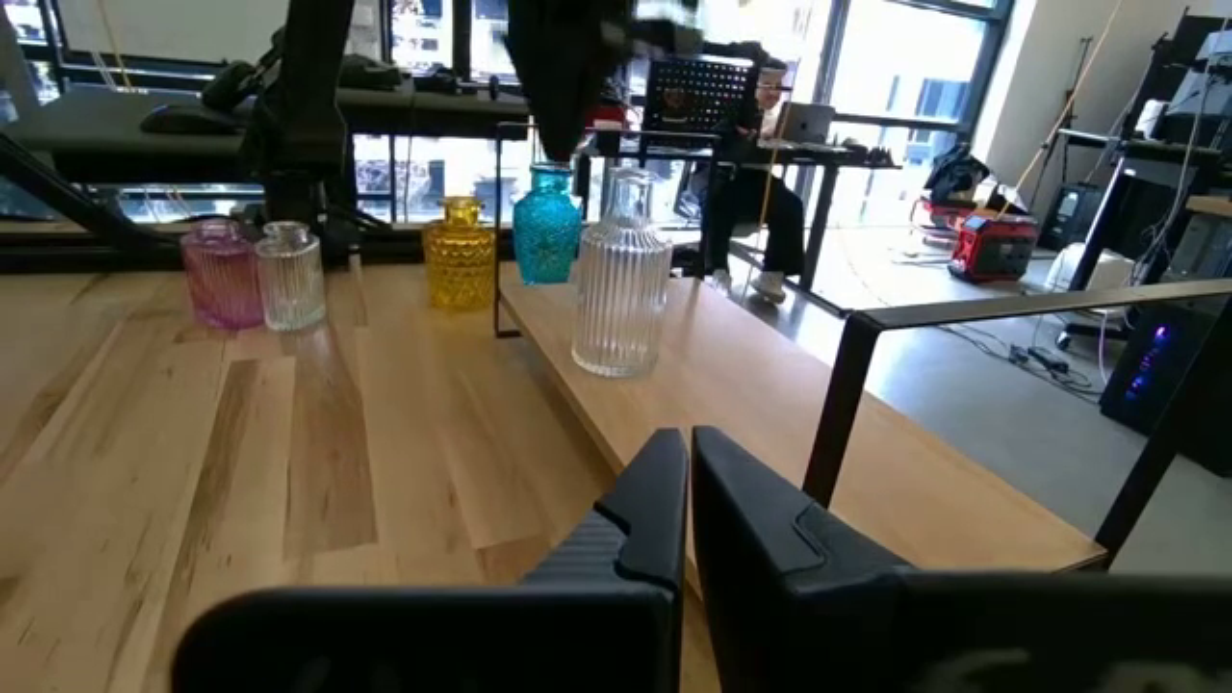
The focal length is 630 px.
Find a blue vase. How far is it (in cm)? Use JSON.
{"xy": [545, 212], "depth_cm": 63.6}
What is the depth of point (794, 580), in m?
0.058
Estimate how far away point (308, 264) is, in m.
0.524
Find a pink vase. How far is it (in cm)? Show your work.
Location: (220, 256)
Opposite edges: (213, 219), (228, 328)
Apparent size = √((228 - 213)² + (328 - 219)²) = 110 px
Actual size ≈ 9.0 cm
Distance = focal length × actual size / apparent size = 630 × 9.0 / 110 = 51.5 cm
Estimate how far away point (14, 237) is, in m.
0.599
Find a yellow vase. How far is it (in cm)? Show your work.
Location: (459, 243)
Opposite edges: (460, 197), (460, 310)
Apparent size = 310 - 197 = 113 px
Actual size ≈ 11.4 cm
Distance = focal length × actual size / apparent size = 630 × 11.4 / 113 = 63.6 cm
